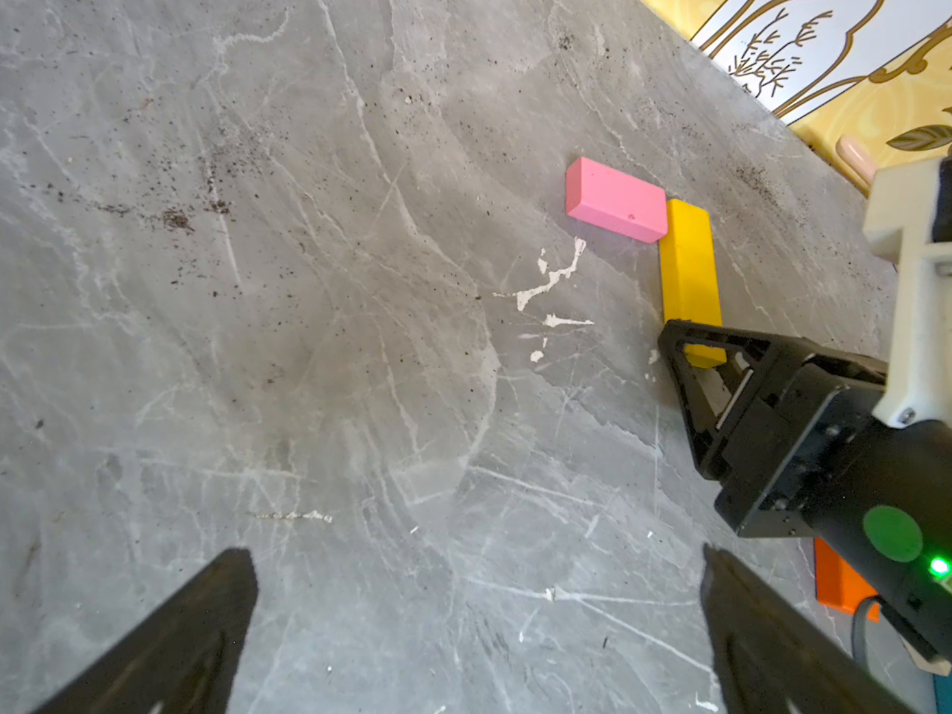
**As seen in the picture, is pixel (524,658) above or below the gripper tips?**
below

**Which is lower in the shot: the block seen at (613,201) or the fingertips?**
the fingertips

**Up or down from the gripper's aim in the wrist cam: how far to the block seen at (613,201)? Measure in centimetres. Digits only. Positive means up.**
2.7

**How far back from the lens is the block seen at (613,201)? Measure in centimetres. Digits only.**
25.1

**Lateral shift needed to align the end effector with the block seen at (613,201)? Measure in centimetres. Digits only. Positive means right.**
7.9

